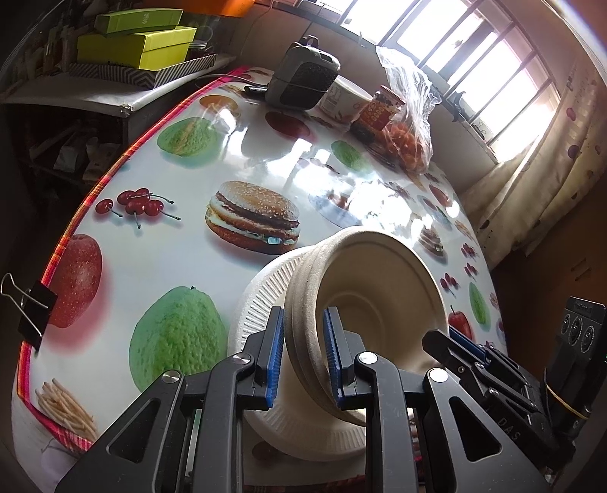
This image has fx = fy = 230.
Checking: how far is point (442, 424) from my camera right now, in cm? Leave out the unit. 4.4
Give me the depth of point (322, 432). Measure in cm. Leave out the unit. 12.6
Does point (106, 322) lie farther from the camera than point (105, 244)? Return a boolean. False
